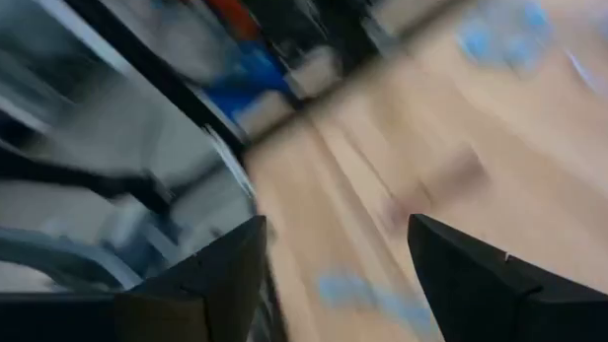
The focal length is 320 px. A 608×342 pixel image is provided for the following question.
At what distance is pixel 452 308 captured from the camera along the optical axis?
79 mm

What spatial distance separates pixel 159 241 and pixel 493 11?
1.339 metres

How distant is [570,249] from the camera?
0.332 m

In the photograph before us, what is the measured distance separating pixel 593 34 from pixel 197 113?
0.685m

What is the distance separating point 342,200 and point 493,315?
47.3 cm

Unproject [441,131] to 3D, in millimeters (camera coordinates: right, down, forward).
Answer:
(223, -64, 512)

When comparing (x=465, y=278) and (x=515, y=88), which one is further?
(x=515, y=88)

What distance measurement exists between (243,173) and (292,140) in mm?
132

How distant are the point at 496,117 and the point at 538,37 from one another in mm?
177

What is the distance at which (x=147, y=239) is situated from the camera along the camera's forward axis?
1.296 metres

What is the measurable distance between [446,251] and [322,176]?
0.517 meters

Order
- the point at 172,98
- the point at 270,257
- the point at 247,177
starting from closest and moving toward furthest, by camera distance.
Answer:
the point at 270,257 → the point at 172,98 → the point at 247,177

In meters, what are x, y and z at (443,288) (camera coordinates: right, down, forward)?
(0.037, 0.031, 0.083)

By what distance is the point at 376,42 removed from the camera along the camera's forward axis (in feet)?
2.340

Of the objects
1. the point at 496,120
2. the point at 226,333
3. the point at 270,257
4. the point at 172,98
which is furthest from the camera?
the point at 172,98

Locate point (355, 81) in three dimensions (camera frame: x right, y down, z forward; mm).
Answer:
(118, -204, 724)

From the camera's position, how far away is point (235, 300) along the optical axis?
7.3cm

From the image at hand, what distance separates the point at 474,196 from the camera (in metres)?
0.420

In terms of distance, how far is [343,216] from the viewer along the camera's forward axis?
0.515 m

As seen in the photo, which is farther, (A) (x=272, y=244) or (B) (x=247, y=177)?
(B) (x=247, y=177)

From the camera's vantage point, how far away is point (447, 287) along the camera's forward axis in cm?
8.0

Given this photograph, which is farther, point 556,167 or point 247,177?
point 247,177

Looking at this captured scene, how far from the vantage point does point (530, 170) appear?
40.2cm
